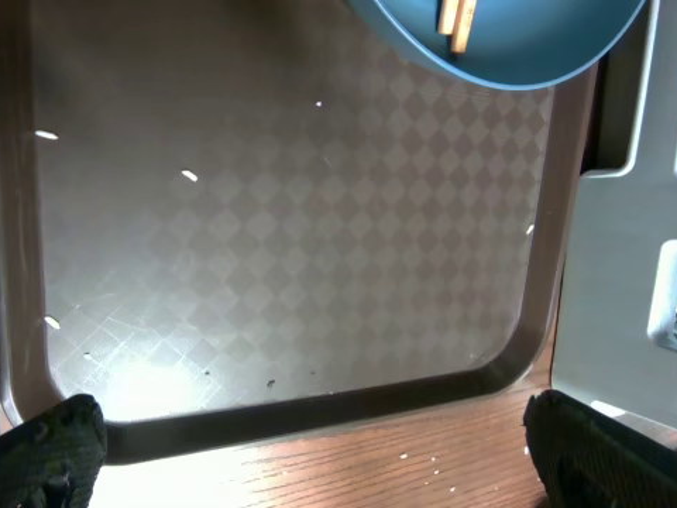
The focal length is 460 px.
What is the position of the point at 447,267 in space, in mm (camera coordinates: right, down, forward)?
(63, 8, 271)

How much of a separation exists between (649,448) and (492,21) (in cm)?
22.9

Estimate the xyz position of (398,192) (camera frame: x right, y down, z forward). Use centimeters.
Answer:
(3.1, -3.2, 24.4)

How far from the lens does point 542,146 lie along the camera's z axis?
0.939 feet

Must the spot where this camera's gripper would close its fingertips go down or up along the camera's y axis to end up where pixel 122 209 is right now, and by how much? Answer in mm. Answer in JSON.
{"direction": "up", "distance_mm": 52}

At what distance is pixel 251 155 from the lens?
0.670ft

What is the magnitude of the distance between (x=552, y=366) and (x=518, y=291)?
3.15 inches

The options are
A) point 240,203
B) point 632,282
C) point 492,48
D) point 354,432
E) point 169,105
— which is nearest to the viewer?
point 169,105

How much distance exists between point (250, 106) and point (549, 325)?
0.231 m

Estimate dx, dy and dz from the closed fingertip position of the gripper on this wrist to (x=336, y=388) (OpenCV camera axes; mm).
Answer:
(5, 40, 157)

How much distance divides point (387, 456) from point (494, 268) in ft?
0.438

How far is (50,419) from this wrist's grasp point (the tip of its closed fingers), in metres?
0.048

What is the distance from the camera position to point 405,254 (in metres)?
0.255

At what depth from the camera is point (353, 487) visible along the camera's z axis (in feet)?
0.910

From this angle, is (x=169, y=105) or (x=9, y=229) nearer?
(x=9, y=229)

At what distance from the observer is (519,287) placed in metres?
0.302

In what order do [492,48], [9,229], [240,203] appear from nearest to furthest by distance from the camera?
[9,229] → [240,203] → [492,48]

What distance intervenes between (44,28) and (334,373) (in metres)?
0.202

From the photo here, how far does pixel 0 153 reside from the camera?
156 millimetres

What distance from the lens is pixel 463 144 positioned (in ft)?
0.846

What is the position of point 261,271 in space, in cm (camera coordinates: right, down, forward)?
(-3.7, 0.8, 21.8)

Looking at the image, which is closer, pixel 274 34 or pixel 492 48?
pixel 274 34

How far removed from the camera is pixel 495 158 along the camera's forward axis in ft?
0.889

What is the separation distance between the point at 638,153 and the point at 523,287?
0.338ft

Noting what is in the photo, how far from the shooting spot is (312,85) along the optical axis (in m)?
0.211

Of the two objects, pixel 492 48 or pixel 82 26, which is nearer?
pixel 82 26

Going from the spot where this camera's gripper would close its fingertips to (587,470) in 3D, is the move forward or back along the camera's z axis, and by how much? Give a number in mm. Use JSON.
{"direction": "back", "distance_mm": 19}
